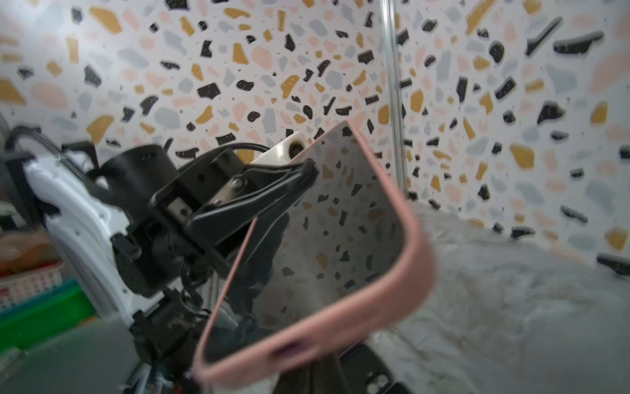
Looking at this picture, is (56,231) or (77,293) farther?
(77,293)

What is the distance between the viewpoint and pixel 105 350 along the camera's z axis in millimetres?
497

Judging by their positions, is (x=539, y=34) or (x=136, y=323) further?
(x=539, y=34)

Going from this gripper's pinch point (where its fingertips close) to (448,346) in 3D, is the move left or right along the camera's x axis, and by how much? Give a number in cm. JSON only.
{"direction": "right", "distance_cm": 22.3}

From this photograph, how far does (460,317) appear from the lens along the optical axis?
0.39m

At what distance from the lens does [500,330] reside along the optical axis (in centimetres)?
35.8

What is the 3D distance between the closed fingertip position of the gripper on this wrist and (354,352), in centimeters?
34.8

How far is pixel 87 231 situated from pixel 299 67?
61.9cm

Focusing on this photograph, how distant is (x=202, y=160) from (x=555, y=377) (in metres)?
0.49

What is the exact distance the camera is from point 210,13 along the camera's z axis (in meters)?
0.58

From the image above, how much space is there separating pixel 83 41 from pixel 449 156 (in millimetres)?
978

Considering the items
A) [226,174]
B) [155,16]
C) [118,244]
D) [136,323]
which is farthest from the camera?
[155,16]

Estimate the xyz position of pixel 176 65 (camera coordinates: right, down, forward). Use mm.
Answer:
(-351, -314, 578)

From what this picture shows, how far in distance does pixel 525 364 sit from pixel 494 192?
0.39m

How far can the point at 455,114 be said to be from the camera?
0.61 metres

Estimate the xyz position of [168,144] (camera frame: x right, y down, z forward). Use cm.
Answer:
(-38.8, -12.7, 60.5)

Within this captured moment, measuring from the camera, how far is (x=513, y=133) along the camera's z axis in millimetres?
503

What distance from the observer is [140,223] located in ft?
0.69

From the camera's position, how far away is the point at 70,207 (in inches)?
11.02

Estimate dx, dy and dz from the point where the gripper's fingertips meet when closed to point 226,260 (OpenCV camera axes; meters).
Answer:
(-0.056, -0.007, 0.059)

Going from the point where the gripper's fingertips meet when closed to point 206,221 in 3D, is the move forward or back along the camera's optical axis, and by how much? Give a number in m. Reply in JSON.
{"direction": "forward", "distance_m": 0.044}

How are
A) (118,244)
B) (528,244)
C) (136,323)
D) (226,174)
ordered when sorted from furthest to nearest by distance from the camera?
(528,244) → (136,323) → (118,244) → (226,174)

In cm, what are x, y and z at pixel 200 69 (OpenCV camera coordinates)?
(-29.6, -31.5, 59.8)

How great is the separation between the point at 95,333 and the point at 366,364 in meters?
0.66

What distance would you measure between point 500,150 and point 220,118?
734 millimetres

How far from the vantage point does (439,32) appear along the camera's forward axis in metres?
0.59

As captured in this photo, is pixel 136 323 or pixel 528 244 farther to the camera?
pixel 528 244
